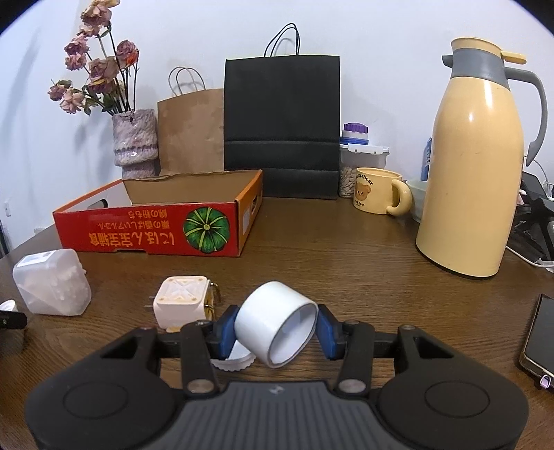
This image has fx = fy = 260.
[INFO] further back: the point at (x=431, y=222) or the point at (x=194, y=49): The point at (x=194, y=49)
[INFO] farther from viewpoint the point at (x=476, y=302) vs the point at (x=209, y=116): The point at (x=209, y=116)
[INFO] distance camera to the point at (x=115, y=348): 3 in
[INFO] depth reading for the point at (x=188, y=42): 20 in
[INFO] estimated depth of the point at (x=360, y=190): 19 in
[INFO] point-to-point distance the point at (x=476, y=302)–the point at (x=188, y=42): 33 in
